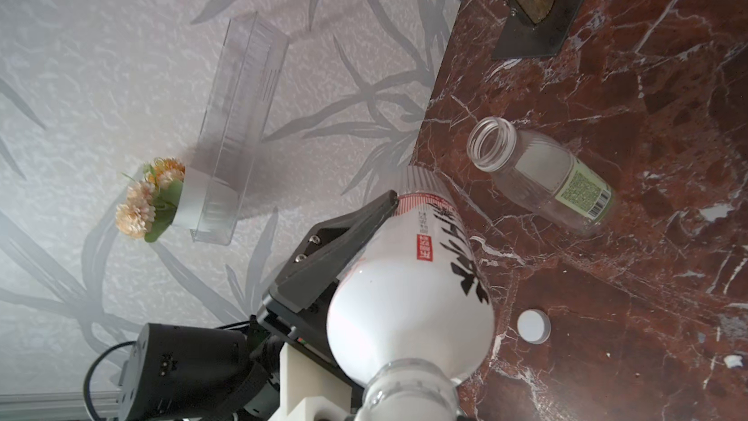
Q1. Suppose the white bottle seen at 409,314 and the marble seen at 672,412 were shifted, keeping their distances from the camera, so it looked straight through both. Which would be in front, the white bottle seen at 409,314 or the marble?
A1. the white bottle

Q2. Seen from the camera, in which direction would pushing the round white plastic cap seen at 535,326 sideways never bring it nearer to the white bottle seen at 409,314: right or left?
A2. right

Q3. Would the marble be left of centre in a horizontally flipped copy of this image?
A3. yes

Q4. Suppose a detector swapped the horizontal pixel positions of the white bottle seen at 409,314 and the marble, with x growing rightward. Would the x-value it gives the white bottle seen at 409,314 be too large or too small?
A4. too large

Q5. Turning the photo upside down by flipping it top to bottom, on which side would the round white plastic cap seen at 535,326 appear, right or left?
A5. right

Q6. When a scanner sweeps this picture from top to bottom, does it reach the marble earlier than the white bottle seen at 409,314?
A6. no

